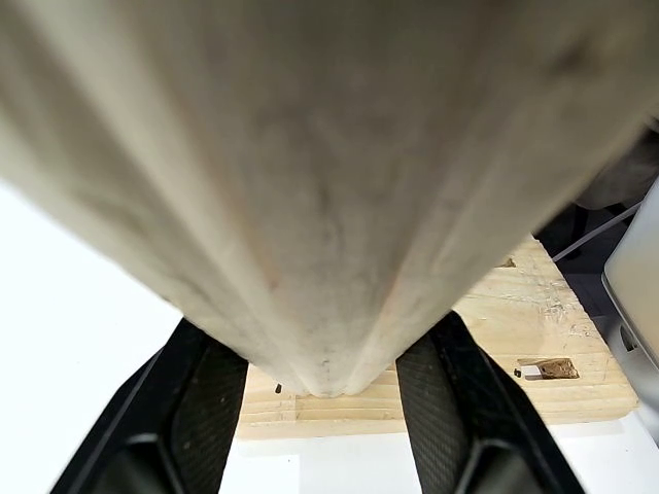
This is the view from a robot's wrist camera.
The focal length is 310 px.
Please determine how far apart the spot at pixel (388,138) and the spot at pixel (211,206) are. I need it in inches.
0.9 in
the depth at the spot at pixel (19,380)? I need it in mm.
182 mm
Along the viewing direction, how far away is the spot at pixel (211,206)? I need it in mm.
37 mm
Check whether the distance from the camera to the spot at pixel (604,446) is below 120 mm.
no
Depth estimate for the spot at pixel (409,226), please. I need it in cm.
4.0 cm
